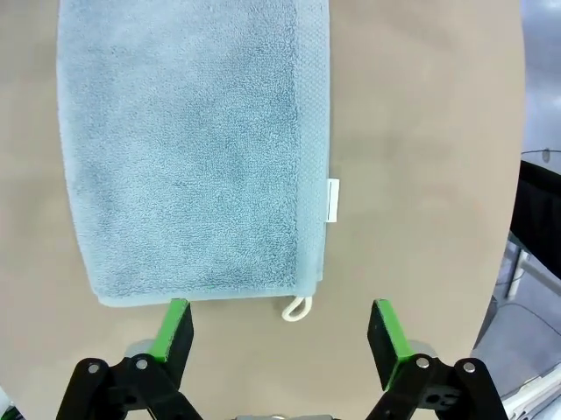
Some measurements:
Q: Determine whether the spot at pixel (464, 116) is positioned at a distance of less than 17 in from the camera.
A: yes
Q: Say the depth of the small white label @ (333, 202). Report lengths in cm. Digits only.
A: 21.5
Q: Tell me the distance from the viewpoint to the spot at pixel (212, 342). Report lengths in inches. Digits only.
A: 9.5
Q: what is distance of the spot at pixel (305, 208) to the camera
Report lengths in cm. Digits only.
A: 21.2
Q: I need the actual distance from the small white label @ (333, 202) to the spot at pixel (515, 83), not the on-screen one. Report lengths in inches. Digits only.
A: 7.7
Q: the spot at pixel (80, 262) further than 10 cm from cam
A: yes
